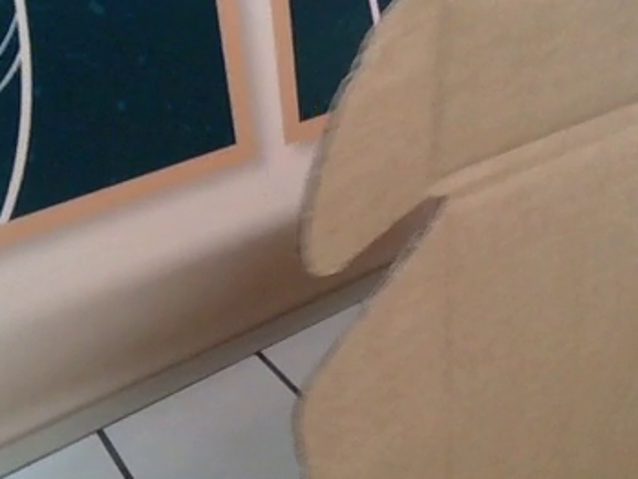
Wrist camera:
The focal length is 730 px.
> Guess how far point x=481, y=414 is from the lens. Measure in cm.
18.4
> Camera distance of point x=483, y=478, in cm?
19.7
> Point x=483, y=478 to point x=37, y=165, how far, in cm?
26.0
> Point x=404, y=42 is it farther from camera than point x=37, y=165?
no
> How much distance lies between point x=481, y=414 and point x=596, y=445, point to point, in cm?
7.3
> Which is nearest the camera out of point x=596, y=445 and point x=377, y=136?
point x=377, y=136
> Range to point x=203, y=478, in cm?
35.3
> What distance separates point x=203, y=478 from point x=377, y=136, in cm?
27.4
